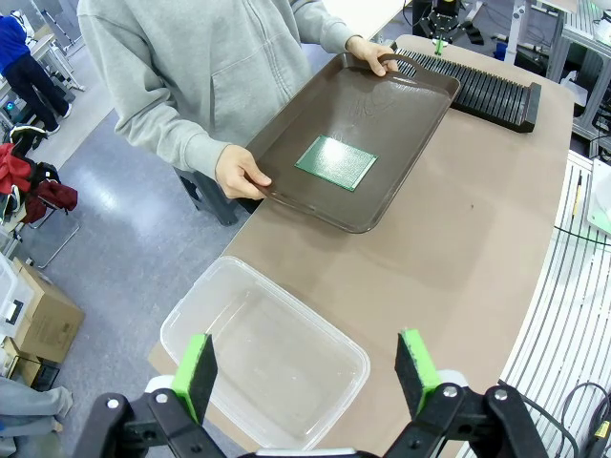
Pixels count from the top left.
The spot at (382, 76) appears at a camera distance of 66 cm.
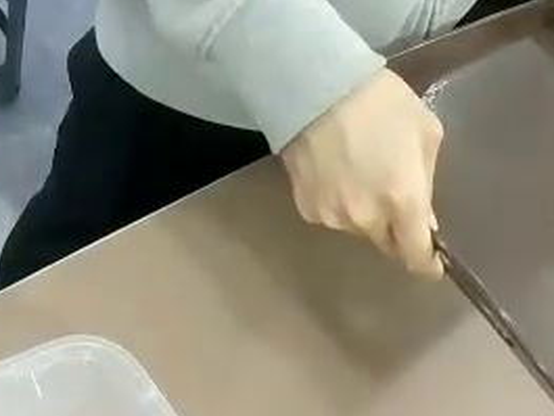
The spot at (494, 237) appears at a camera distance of 48 cm.
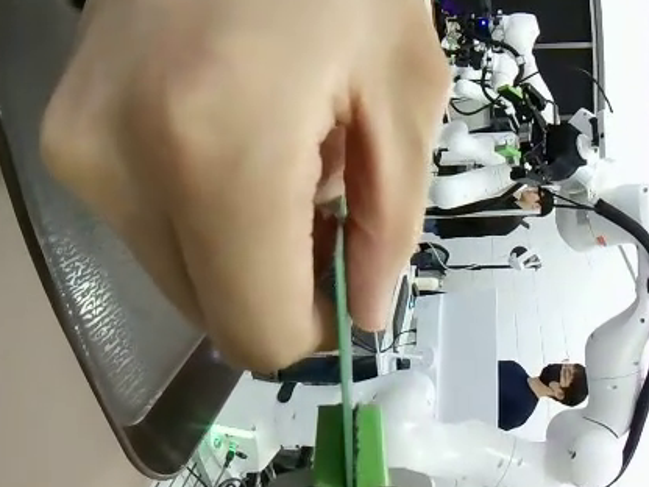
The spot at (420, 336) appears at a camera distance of 234 cm.
